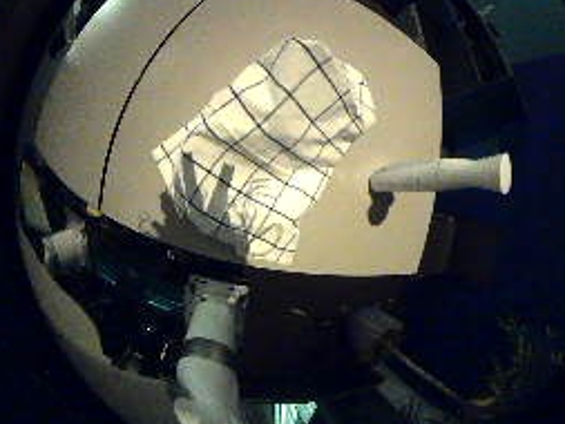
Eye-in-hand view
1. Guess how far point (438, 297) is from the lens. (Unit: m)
1.127
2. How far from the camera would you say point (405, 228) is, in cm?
37.2
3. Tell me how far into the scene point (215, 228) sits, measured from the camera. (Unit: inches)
10.4
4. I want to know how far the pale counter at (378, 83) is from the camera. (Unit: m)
0.304
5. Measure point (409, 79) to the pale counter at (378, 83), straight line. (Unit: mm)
165
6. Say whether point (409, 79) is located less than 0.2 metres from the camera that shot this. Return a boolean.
False
